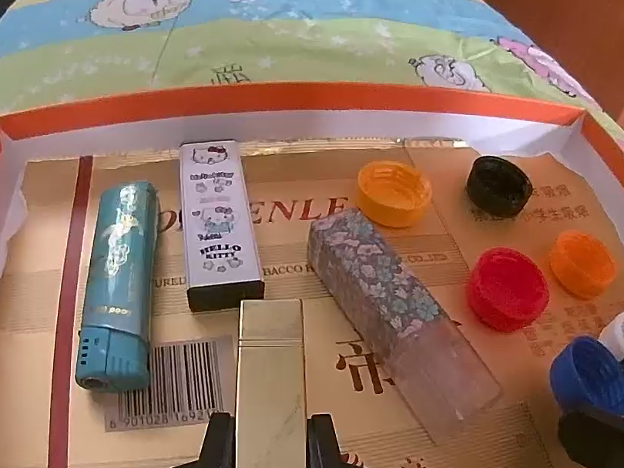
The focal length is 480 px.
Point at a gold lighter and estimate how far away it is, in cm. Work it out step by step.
Location: (272, 386)
Opposite edges: (235, 402), (306, 402)
Span in the image = 306 - 235 = 71 px
Actual span ≈ 1.8 cm
Distance from the camera = focal length * actual span / span in the image = 480 * 1.8 / 71 = 12.2 cm
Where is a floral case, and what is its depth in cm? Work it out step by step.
Location: (395, 309)
Opposite edges: (366, 342), (431, 294)
Span in the image = sqrt((431 - 366)^2 + (342 - 294)^2) = 81 px
Actual span ≈ 2.5 cm
Distance from the camera = focal length * actual span / span in the image = 480 * 2.5 / 81 = 14.8 cm
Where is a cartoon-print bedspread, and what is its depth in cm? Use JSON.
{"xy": [283, 24], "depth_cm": 30.1}
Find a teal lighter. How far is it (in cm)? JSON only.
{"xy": [118, 286], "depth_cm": 14.6}
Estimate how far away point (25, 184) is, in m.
0.186
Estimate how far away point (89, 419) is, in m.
0.132
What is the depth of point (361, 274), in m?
0.144
